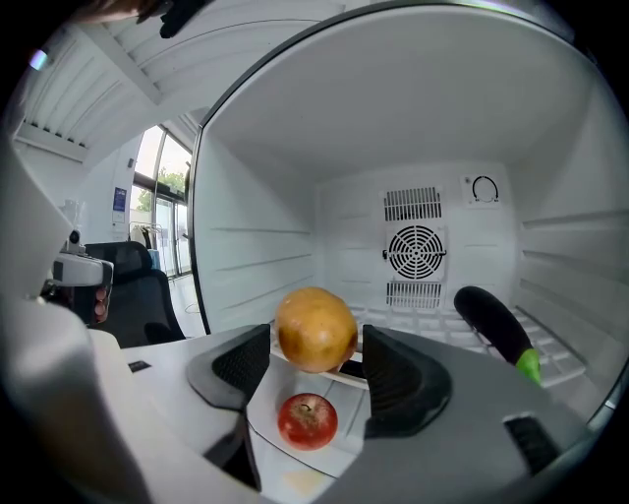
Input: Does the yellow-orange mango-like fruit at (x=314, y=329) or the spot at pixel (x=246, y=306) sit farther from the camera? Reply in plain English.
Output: The spot at pixel (x=246, y=306) is further.
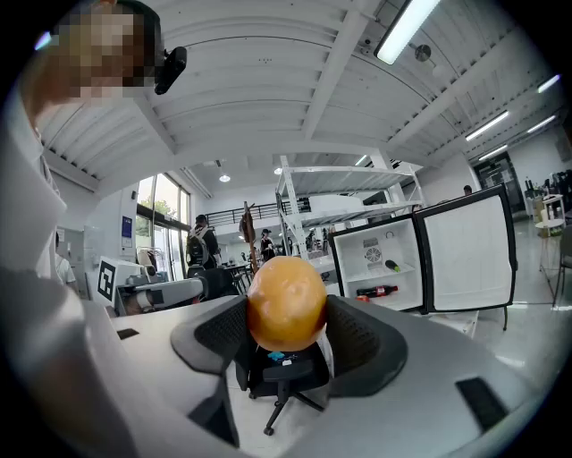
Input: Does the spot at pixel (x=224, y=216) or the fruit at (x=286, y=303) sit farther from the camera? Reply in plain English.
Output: The spot at pixel (x=224, y=216) is further.
